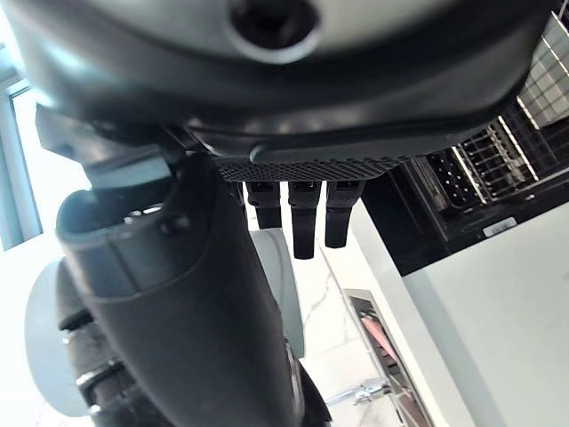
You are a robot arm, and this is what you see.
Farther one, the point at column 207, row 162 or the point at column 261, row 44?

point at column 207, row 162

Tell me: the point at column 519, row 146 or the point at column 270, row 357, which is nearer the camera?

point at column 270, row 357

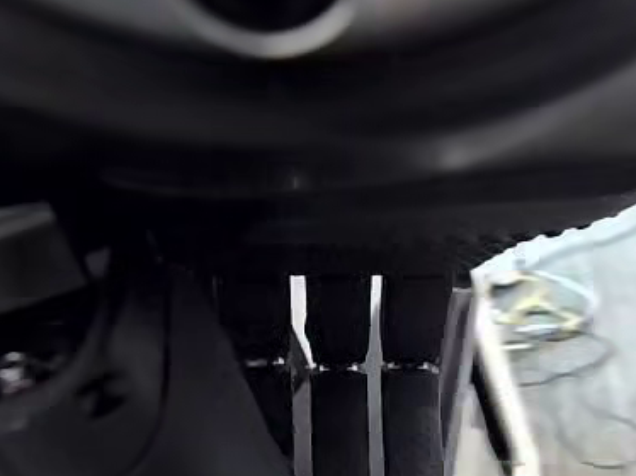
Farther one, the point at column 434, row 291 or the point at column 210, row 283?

point at column 434, row 291

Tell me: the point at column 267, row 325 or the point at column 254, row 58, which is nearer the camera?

point at column 254, row 58

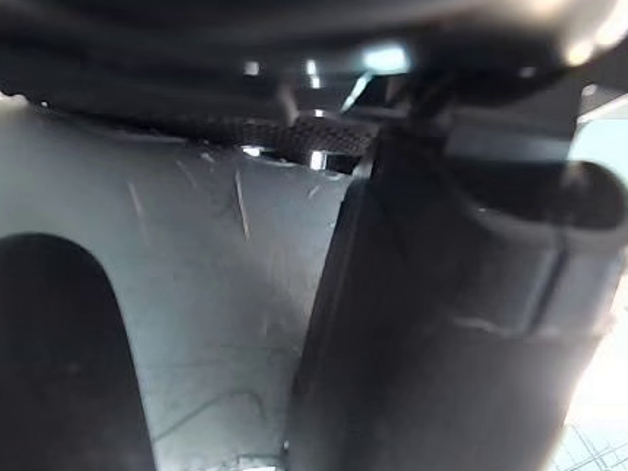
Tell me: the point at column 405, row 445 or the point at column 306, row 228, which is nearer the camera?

point at column 405, row 445

